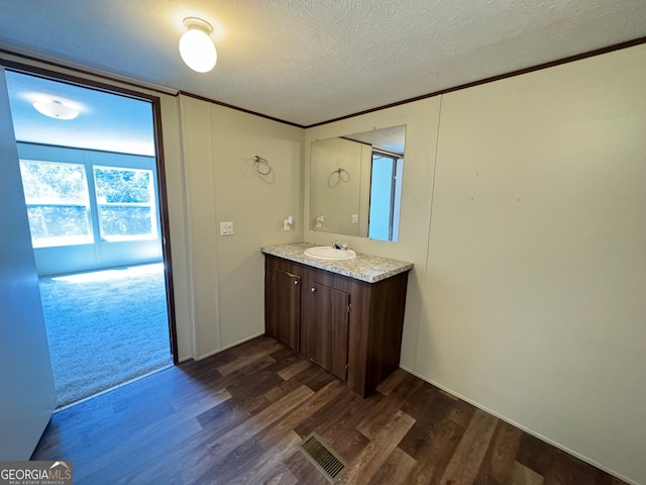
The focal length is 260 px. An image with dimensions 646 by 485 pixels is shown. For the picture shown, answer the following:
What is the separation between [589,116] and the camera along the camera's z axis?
136cm

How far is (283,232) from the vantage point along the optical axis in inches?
112

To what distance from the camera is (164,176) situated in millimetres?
2020

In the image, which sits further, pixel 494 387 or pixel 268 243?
pixel 268 243

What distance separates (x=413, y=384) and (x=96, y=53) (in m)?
3.09

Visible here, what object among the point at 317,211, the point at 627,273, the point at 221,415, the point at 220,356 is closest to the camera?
the point at 627,273

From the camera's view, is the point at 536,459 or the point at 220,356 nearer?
the point at 536,459

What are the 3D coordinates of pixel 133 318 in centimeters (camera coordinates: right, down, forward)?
(-225, 91, 306)

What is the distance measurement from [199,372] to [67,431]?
0.79 m

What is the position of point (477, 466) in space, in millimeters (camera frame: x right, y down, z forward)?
(871, 1257, 1448)

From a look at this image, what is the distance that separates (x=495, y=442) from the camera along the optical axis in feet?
5.24

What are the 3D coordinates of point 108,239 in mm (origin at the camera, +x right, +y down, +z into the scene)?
(-4459, -52, 5355)

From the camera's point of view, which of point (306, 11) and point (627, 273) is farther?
point (627, 273)

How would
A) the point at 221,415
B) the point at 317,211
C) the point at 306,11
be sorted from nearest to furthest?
the point at 306,11 < the point at 221,415 < the point at 317,211

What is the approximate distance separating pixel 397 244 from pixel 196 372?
2009mm

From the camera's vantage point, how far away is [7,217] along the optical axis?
51.6 inches

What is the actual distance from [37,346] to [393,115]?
114 inches

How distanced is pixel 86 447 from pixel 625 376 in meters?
2.99

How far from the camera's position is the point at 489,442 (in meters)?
1.60

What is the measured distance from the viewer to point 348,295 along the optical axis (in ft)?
6.32

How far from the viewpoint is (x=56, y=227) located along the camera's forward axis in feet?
15.7

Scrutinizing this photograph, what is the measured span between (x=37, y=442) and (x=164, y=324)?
149 centimetres

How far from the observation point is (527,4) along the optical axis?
103 centimetres
